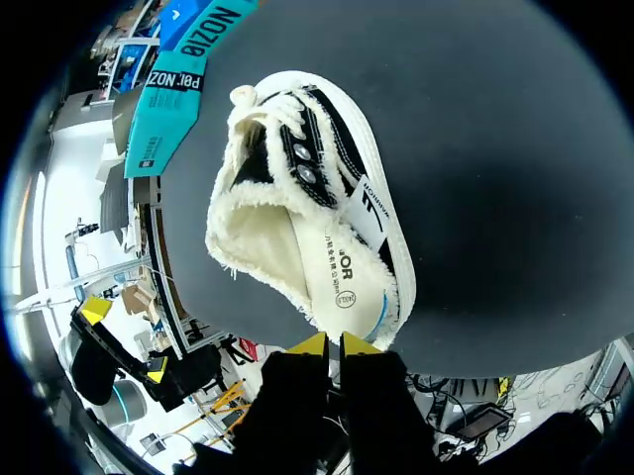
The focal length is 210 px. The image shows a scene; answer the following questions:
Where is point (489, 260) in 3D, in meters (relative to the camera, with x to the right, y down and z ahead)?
(0.121, 0.006, 0.124)

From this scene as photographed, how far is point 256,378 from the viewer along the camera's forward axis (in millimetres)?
2044

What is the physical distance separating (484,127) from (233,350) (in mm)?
2433

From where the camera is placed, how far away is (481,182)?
0.117 meters

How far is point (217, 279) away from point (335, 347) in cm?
24.8

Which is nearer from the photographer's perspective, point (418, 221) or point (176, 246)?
point (418, 221)

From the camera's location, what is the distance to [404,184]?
150mm

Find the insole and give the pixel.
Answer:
[342,281]

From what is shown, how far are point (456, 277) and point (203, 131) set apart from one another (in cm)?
45.6

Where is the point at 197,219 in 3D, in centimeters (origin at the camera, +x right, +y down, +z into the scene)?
(-25.9, -6.5, 34.5)

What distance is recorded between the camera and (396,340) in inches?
7.00

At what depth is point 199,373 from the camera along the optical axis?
52.61 inches

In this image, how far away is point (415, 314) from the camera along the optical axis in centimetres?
16.5

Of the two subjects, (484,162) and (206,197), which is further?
(206,197)

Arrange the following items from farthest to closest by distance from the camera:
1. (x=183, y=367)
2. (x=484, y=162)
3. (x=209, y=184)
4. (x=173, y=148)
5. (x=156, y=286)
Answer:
(x=183, y=367), (x=156, y=286), (x=173, y=148), (x=209, y=184), (x=484, y=162)

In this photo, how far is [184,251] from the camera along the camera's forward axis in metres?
0.417

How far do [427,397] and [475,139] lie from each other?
110.8 cm

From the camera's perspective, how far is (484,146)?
0.355 ft
